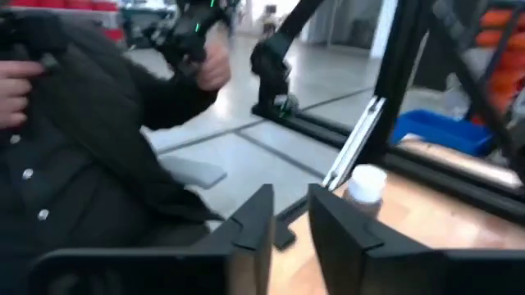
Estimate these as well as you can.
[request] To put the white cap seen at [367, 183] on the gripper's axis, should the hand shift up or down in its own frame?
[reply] Down
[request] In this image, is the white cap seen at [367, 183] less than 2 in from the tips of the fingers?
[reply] No
